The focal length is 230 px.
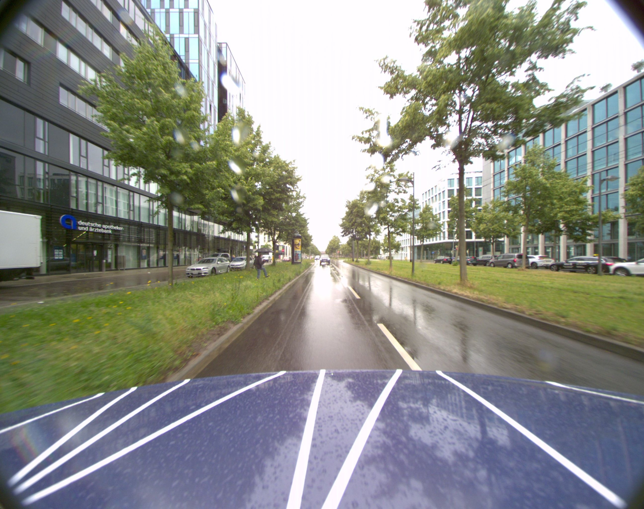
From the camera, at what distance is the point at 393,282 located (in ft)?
45.1

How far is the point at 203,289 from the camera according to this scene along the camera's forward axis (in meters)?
9.94

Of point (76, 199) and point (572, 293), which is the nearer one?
point (572, 293)

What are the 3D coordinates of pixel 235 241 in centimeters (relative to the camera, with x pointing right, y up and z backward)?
(-1861, 333, -4770)

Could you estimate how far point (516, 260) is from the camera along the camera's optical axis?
84.1 ft

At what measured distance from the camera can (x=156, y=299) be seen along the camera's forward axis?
288 inches

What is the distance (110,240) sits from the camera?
20.5m

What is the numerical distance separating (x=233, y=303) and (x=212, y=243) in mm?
36249

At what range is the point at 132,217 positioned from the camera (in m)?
23.0

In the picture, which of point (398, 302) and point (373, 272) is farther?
point (373, 272)

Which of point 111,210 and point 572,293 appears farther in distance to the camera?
point 111,210

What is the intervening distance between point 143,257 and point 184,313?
82.4ft

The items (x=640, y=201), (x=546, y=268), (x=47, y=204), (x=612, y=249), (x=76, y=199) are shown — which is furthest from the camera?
(x=612, y=249)

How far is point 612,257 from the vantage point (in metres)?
33.1

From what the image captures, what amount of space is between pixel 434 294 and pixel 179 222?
3252cm

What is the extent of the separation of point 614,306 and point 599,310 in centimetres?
97

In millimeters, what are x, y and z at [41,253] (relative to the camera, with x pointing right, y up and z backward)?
(-13967, 155, -11200)

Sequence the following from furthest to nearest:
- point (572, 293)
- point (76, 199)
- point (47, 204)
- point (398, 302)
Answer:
point (76, 199), point (47, 204), point (572, 293), point (398, 302)

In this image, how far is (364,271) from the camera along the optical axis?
944 inches

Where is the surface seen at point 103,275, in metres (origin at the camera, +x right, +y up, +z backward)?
(-16.96, -1.46, -17.49)

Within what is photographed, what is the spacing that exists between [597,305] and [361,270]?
19.2 m

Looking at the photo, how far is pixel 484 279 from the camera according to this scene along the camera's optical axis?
547 inches

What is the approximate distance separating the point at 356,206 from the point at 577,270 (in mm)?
20300
